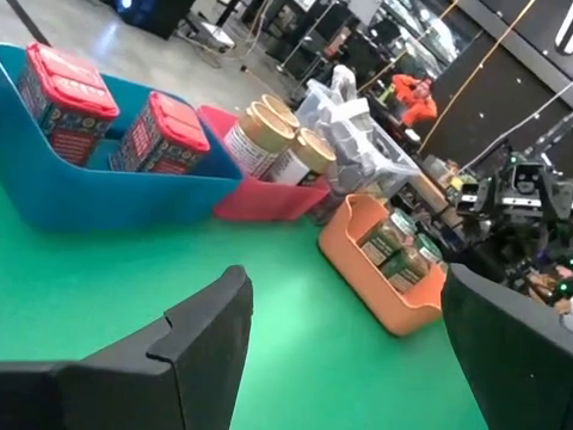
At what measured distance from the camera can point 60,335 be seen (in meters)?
0.24

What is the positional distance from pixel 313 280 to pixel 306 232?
10.3 cm

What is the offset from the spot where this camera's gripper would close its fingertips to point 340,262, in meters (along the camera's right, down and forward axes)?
(0.059, 0.045, 0.422)

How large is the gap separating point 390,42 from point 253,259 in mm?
4904

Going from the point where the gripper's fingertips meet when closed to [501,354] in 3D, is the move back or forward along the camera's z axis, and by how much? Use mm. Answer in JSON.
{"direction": "back", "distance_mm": 35}

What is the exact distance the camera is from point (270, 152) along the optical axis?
0.43m

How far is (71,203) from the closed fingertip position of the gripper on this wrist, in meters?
0.23

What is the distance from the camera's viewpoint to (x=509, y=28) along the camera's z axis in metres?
4.09

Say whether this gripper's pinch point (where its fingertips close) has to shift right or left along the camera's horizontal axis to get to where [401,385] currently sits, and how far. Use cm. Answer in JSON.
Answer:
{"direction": "right", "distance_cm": 11.9}

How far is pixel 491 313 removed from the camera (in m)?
0.08

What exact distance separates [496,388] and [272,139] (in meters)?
0.37

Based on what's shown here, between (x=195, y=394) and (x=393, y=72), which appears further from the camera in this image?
(x=393, y=72)

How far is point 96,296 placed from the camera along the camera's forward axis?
0.28 m

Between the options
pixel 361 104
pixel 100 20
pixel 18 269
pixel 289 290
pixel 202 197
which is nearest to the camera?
pixel 18 269

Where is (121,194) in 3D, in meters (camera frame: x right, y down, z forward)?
(-0.122, -0.015, 0.293)

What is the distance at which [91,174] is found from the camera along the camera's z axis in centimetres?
25.8

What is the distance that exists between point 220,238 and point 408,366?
11.53 inches

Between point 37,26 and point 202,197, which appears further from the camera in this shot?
point 37,26

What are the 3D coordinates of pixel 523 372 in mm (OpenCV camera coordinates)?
(44, 29, 68)

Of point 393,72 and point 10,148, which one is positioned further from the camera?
point 393,72

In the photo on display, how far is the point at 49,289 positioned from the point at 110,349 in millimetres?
232

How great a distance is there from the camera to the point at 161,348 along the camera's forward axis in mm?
63

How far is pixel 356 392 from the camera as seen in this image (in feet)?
1.25

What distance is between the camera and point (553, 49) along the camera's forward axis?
393.5cm

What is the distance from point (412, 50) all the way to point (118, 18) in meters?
3.19

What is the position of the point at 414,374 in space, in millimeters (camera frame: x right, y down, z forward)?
(164, 204, 481)

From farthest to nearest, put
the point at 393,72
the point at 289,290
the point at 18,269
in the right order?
the point at 393,72, the point at 289,290, the point at 18,269
